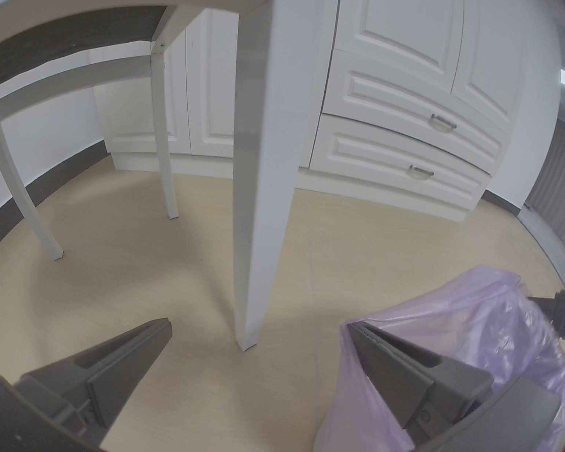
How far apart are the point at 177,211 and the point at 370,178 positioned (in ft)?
2.025

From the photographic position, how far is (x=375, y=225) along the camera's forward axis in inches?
22.83

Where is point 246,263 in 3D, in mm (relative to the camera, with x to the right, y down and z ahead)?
(-24, 25, 125)

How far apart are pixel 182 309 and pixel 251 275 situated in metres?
0.238

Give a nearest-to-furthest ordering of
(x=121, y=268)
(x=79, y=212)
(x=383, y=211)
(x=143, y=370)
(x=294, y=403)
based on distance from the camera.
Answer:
1. (x=143, y=370)
2. (x=294, y=403)
3. (x=121, y=268)
4. (x=79, y=212)
5. (x=383, y=211)

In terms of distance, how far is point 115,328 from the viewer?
0.713 ft

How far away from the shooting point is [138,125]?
498 mm

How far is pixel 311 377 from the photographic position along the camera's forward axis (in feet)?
0.779

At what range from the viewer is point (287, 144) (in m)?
0.081

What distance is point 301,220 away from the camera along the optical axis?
0.535 meters

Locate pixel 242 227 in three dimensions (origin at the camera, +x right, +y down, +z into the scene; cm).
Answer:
(-2.4, 0.1, 11.0)

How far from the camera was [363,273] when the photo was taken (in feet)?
1.370

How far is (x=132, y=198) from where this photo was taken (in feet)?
1.589

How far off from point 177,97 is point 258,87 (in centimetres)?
60.3

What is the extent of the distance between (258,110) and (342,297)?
0.370 metres

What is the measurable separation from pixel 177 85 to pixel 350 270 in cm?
69.2

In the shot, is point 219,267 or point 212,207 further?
point 212,207

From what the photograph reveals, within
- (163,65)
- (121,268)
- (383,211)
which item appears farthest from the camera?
(383,211)

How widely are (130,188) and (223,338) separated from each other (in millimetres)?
593

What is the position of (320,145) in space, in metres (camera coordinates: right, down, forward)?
(0.122, -0.248, 0.565)

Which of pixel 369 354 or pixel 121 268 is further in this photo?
pixel 121 268

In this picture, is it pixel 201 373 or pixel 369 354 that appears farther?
pixel 201 373

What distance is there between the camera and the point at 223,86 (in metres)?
0.451
